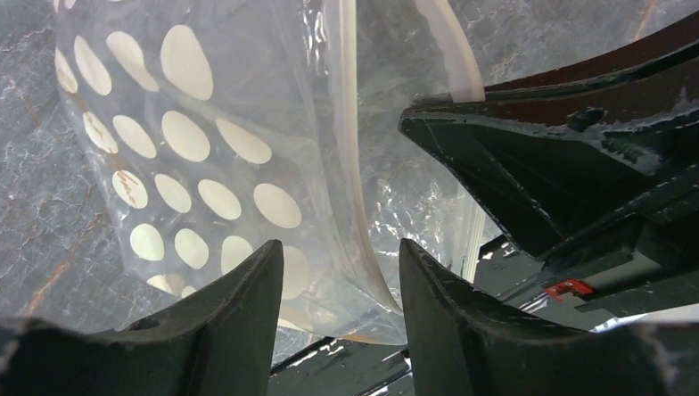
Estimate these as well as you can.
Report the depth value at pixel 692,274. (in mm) 96 mm
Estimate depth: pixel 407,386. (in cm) 33.7 cm
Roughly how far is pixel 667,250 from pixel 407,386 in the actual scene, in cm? 28.2 cm
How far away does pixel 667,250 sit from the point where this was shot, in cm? 10.2 cm
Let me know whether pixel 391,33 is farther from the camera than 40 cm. no
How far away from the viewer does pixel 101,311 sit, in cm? 31.0 cm
